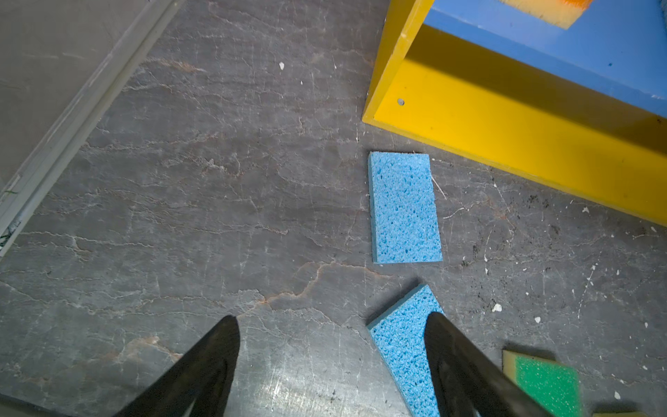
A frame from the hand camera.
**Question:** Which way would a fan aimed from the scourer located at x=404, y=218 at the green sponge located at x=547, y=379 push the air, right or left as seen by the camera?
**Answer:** right

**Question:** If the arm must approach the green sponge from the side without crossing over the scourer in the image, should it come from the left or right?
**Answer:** right

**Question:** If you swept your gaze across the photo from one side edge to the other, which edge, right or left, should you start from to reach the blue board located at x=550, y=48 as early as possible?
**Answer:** right

